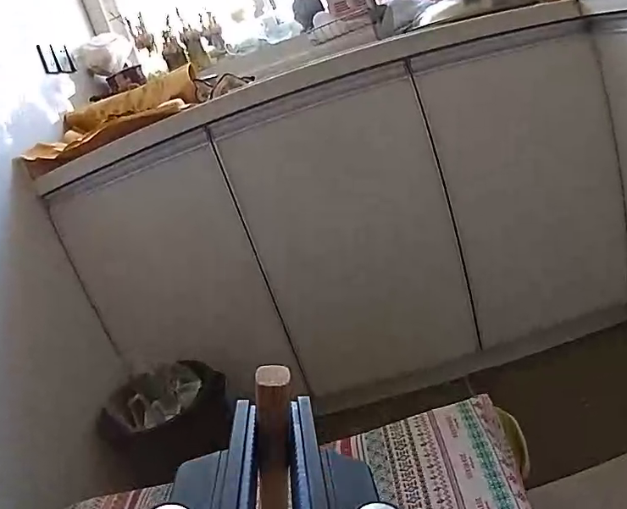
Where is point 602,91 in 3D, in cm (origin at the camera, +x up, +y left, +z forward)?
(34.4, -60.2, 93.2)

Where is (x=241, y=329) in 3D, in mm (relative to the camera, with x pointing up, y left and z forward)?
(-164, 156, 1124)

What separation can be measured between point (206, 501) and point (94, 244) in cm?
108.1

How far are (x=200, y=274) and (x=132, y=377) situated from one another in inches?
11.28

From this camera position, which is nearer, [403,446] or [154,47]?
[403,446]

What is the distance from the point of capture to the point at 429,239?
105.0 centimetres

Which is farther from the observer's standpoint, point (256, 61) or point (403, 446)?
point (256, 61)

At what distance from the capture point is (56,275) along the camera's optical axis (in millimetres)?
1005

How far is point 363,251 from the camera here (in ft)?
3.48

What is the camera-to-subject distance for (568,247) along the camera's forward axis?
1054 mm

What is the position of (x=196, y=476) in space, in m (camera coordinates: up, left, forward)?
(-0.042, 0.022, 0.091)

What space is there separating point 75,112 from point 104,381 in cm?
68.6

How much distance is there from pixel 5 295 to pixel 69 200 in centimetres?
28.2

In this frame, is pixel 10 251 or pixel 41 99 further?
pixel 41 99

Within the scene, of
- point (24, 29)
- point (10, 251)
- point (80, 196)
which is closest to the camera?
point (10, 251)

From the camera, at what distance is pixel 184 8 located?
1506mm

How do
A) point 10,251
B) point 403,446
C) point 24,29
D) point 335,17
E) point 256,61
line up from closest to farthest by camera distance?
point 403,446
point 10,251
point 24,29
point 335,17
point 256,61

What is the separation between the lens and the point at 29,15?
114.1 cm

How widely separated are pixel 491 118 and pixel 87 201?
0.84m

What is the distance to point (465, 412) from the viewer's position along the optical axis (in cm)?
63.2

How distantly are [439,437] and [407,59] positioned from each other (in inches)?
26.67

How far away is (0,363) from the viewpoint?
753 mm

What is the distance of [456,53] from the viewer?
0.93 meters
